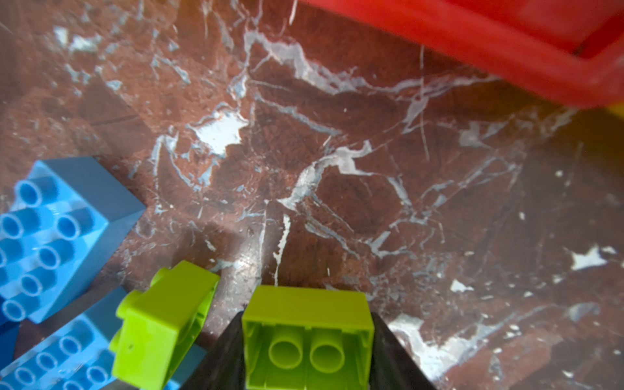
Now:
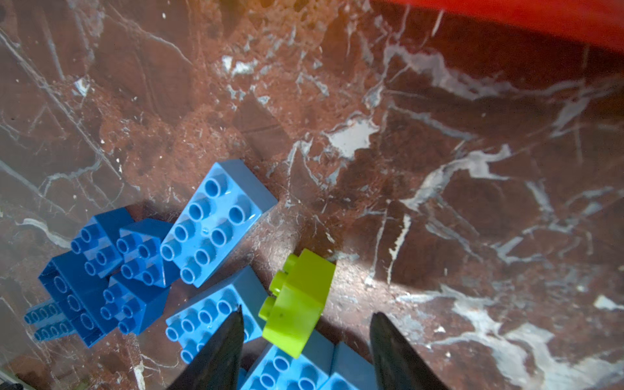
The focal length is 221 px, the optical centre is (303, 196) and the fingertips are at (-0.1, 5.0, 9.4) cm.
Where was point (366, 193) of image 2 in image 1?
[243, 193]
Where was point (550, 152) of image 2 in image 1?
[403, 148]
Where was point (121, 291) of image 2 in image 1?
out of view
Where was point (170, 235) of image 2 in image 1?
out of view
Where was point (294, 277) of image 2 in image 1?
[145, 298]
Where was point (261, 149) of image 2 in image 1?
[118, 144]
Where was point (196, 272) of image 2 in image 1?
[29, 304]
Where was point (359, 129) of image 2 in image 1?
[228, 122]
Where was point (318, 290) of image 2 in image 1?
[174, 310]
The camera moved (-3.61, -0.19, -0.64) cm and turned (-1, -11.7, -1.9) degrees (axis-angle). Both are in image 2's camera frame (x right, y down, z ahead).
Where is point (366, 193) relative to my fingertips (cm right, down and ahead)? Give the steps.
Same point in image 1: (243, 193)
Lens distortion: small
Without the rotation = (243, 193) rotated by (1, 11.7, 1.9) degrees = (290, 188)
Disparity in x = 290 - 366 = -76 px
Pixels from centre = 290 - 303 = -13 px
Depth = (focal length × move right - pixels from centre × move ahead) / disparity = (221 × (-3.61) - (-13) × (-0.64)) / (-76) = (-797.81 - 8.32) / (-76) = -806.13 / (-76) = 10.6 cm
Right of the camera = (x - centre x) × depth / focal length = (366 - 303) × 10.6 / 221 = 3.0 cm
Down from the camera = (y - centre y) × depth / focal length = (193 - 196) × 10.6 / 221 = -0.1 cm
From the fingertips = (right, down, depth) - fingertips = (3.0, -0.1, 10.6) - (-0.1, 5.0, 9.4) = (3.1, -5.1, 1.2) cm
Between the fingers? no
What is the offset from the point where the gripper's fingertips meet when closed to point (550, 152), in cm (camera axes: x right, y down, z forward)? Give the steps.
Same point in image 1: (403, 148)
Lens distortion: small
Without the rotation = (403, 148) rotated by (1, 11.7, 1.9) degrees = (466, 142)
Disparity in x = 466 - 550 = -84 px
Pixels from centre = 466 - 303 = 163 px
Depth = (focal length × move right - pixels from centre × move ahead) / disparity = (221 × (-3.61) - 163 × (-0.64)) / (-84) = (-797.81 - (-104.32)) / (-84) = -693.49 / (-84) = 8.3 cm
Right of the camera ≈ 9.3 cm
Down from the camera ≈ -1.5 cm
From the fingertips = (right, down, depth) - fingertips = (9.3, -1.5, 8.3) - (-0.1, 5.0, 9.4) = (9.4, -6.5, -1.1) cm
Between the fingers? no
